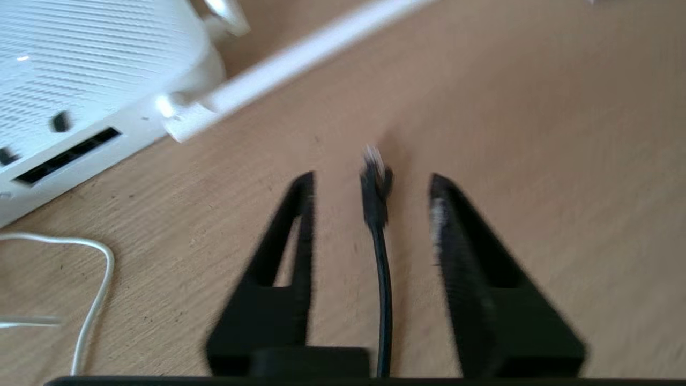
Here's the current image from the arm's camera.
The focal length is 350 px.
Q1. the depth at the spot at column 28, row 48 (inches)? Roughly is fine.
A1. I'd say 7 inches.

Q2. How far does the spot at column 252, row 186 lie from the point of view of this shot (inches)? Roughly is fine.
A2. About 7 inches from the camera.

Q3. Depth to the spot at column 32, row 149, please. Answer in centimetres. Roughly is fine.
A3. Maybe 17 centimetres.

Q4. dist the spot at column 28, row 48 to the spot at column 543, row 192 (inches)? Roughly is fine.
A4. Looks like 11 inches.

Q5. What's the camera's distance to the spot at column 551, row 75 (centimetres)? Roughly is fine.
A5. 19 centimetres.

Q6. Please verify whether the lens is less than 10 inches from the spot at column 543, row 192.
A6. yes

